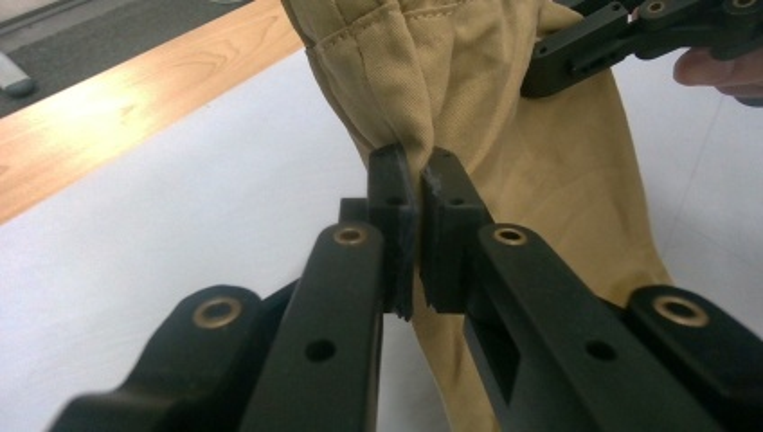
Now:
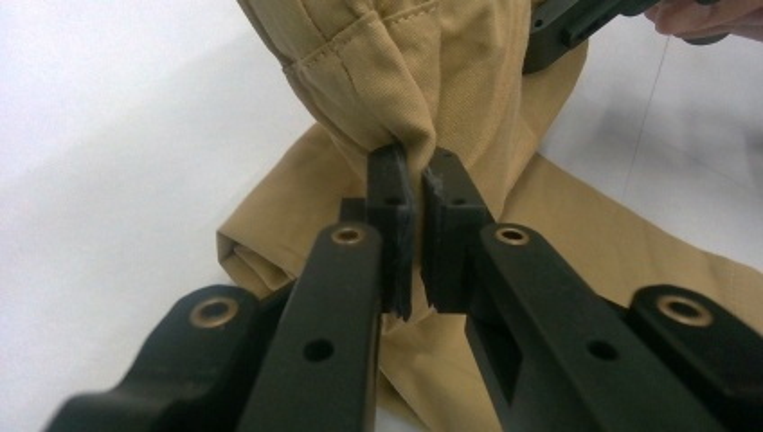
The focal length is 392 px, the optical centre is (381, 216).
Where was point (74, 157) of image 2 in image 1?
hidden
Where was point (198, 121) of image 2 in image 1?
hidden
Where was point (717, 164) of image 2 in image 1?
out of view
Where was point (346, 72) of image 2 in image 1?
moved
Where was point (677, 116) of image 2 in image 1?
out of view
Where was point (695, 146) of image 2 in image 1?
out of view
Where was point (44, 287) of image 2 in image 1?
out of view
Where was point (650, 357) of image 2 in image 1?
on the gripper
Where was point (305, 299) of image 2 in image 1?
on the gripper
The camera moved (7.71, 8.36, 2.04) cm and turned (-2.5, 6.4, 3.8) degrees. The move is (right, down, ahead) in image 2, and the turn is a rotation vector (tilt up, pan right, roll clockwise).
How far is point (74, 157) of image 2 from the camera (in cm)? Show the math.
Match in image 1: hidden, so can't triangulate
Depth: about 17.3 cm
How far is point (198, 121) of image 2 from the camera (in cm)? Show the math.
Match in image 1: hidden, so can't triangulate
Depth: about 19.6 cm
